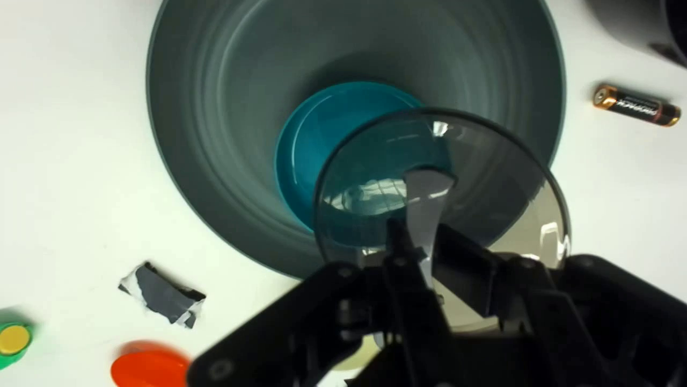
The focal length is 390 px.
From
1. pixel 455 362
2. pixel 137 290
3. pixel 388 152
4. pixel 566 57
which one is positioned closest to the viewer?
pixel 455 362

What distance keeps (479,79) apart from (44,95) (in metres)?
0.302

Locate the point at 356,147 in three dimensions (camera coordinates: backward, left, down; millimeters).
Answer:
(-176, -5, -22)

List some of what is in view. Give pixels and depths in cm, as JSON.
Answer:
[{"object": "battery", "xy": [638, 105], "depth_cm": 23.5}, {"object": "blue pan", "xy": [316, 134], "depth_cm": 27.1}]

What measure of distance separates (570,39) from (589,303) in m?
0.189

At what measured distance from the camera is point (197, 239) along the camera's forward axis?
0.340 meters

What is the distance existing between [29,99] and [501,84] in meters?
0.328

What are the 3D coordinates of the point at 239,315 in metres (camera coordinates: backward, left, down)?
(-0.386, 0.103, 0.118)

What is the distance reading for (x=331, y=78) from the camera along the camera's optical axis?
10.15 inches

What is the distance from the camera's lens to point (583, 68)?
0.795 feet

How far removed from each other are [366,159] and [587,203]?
0.674 ft

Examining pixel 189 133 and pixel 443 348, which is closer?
pixel 443 348

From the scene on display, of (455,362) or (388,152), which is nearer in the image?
(455,362)

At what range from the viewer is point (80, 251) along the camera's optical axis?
359mm

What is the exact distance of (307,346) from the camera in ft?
0.327

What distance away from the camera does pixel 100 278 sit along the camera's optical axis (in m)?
0.375

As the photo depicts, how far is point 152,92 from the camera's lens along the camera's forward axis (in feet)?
0.786

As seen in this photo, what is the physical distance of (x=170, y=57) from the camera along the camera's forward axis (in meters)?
0.235
